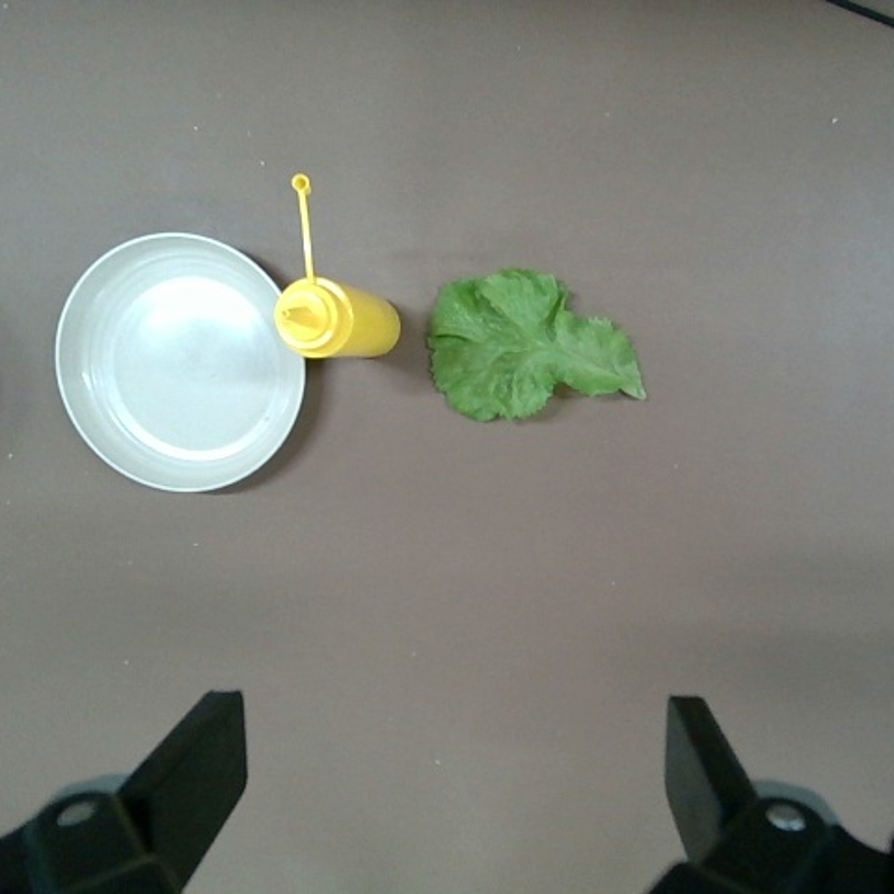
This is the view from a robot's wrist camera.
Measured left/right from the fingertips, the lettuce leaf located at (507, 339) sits 13 millimetres to the right.
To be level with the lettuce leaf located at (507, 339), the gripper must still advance 400 millimetres.
